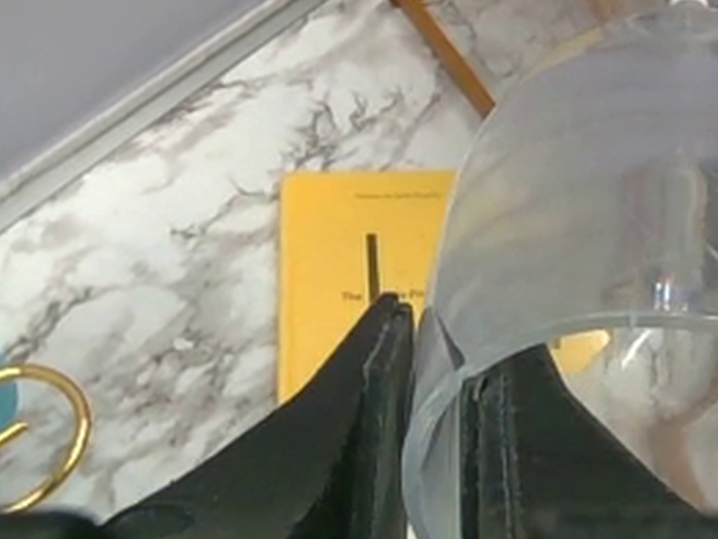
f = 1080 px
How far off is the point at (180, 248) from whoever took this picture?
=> 71.3cm
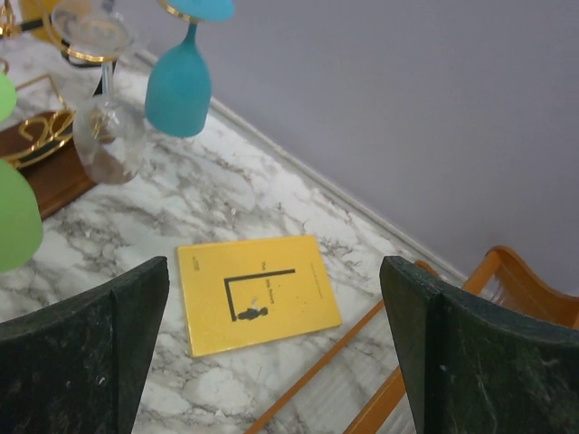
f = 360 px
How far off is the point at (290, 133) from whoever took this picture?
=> 64.9cm
